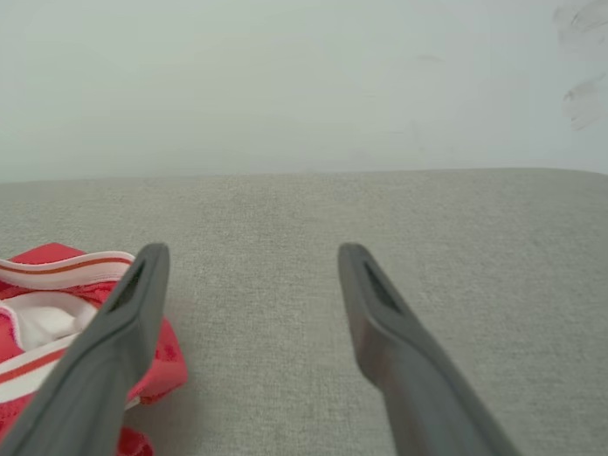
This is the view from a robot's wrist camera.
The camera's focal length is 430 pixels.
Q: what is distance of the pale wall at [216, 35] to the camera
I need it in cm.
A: The depth is 53.9cm.
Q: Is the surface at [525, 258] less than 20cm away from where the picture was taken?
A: nope
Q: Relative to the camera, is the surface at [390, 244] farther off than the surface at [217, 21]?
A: nope
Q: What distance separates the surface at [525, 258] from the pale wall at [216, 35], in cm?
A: Just about 43.7cm.
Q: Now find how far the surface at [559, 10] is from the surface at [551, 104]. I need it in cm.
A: It comes to 11.7cm.
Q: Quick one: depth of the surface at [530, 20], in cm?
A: It's 54.4cm away.
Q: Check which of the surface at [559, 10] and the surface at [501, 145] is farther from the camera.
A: The surface at [501, 145] is deeper.
